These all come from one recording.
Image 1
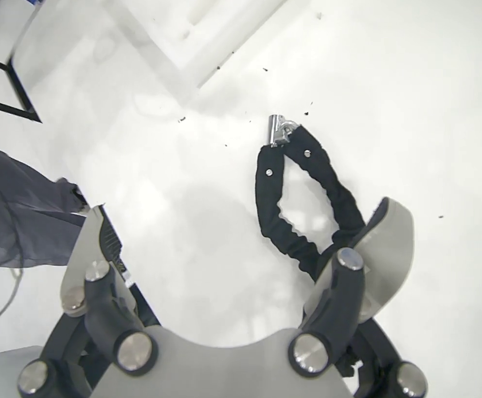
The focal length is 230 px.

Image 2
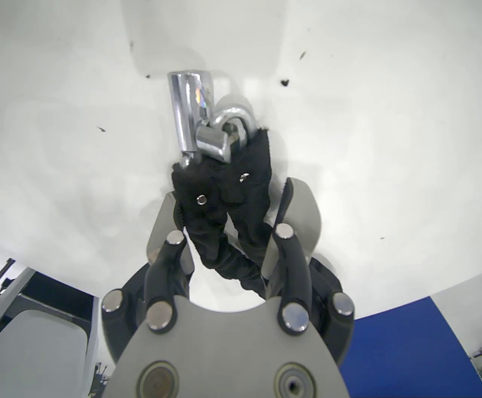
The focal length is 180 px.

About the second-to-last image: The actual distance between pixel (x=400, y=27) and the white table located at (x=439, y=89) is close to 8.1 cm.
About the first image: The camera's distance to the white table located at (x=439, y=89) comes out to 22.2 cm.
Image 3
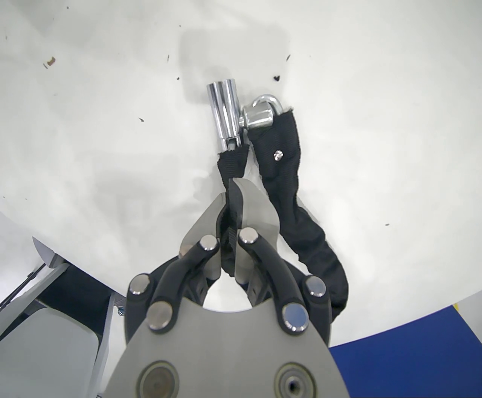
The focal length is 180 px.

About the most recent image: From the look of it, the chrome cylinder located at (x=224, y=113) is 11.5 cm from the camera.
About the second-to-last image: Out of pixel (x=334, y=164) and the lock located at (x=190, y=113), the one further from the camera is pixel (x=334, y=164).
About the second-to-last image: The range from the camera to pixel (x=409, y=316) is 30.2 cm.
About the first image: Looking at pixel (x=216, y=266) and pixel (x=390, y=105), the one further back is pixel (x=216, y=266).
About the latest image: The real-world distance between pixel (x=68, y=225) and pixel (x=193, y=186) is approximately 16.2 cm.
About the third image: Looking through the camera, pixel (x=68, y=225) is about 19.5 cm away.
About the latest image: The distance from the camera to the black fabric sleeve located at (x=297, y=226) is 15.8 cm.
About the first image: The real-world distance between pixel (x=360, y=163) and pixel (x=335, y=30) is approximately 15.8 cm.
